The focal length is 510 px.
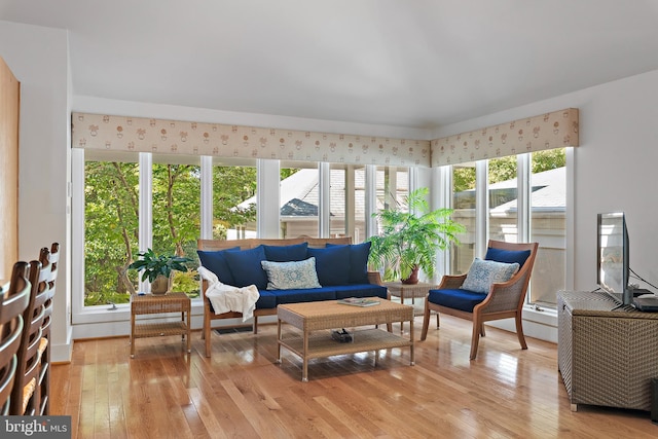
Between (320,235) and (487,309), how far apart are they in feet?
8.00

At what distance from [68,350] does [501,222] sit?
4.46 metres

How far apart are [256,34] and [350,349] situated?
245 cm

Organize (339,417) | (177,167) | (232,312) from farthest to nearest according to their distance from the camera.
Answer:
(177,167), (232,312), (339,417)

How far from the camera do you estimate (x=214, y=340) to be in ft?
16.3

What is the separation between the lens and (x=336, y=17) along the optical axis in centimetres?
342

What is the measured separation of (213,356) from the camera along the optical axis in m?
4.40

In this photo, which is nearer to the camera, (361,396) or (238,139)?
(361,396)

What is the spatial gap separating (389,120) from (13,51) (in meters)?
3.98

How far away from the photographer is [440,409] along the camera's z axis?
315 centimetres

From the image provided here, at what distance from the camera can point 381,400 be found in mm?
3316

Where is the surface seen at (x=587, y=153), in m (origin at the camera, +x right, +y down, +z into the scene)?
(2.37, -0.60, 4.68)

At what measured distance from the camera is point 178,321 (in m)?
5.35

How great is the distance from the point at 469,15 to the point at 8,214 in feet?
11.1

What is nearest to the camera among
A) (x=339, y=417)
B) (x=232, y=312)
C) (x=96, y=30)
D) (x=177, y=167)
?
(x=339, y=417)

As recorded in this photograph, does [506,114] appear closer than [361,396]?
No

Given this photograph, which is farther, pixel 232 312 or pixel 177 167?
pixel 177 167

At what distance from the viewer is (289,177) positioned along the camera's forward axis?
6.10m

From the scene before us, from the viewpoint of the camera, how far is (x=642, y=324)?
3049mm

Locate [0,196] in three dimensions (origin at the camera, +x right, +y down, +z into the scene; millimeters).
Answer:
(-2106, -145, 3275)

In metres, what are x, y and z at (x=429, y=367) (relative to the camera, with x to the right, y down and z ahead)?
(0.80, 1.18, 4.06)

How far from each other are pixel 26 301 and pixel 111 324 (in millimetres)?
4459

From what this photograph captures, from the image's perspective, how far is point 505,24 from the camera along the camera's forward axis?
3.45 meters
